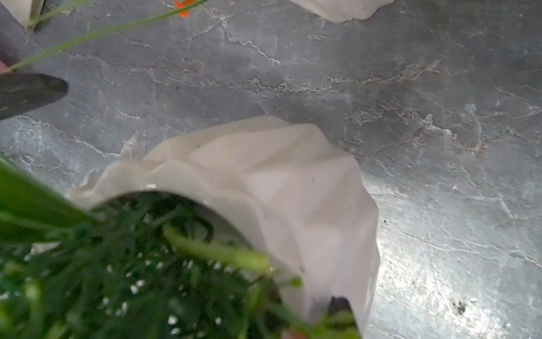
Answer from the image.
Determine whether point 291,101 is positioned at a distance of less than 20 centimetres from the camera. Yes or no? no
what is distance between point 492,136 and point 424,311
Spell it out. eleven centimetres
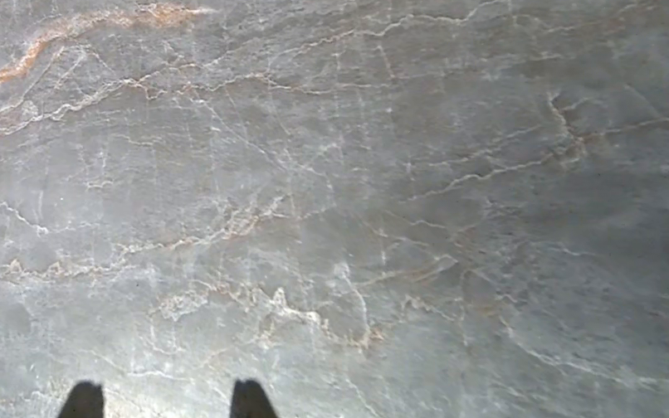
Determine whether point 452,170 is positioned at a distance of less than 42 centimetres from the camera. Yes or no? yes
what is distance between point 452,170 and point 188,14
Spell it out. twelve centimetres
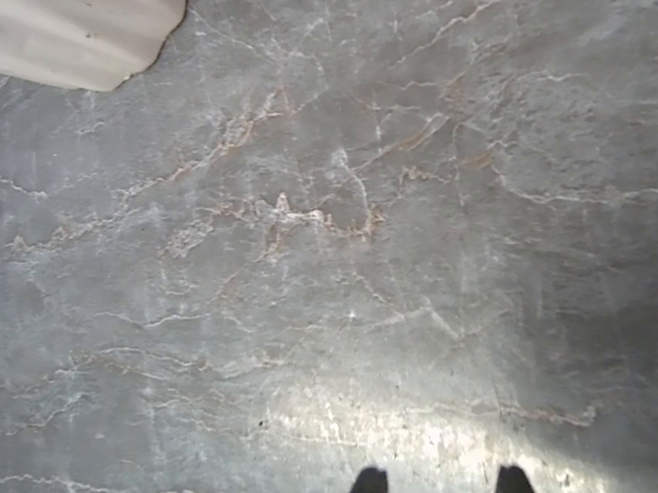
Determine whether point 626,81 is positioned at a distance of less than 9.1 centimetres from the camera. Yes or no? no
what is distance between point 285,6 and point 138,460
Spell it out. sixteen centimetres
